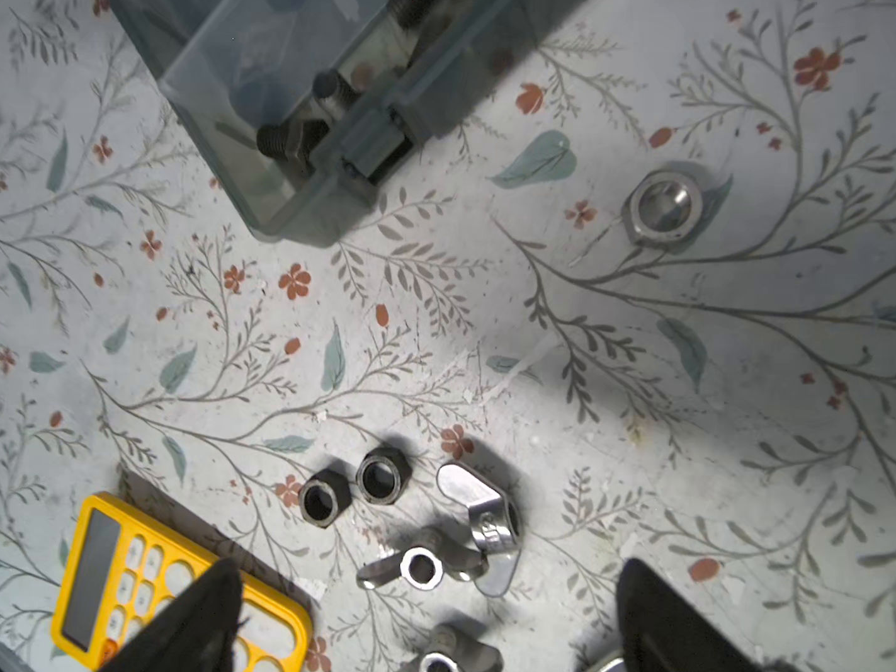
(1) Shifting my gaze from the black hex nut @ (323, 495) to the yellow calculator @ (131, 565) in this shot, do my eyes move right or left?
Solution: left
(2) In which direction, leftward or rightward from the camera, would a sideways sweep of the yellow calculator @ (131, 565) bring it into contact with the black hex nut @ (323, 495)?
Solution: rightward
